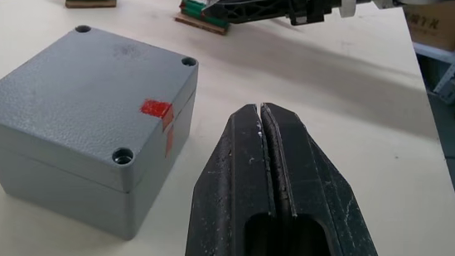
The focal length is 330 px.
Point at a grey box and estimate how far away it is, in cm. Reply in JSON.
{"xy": [81, 132], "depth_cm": 12.5}
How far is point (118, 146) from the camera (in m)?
0.12
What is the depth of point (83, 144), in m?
0.12
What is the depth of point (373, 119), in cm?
25.1
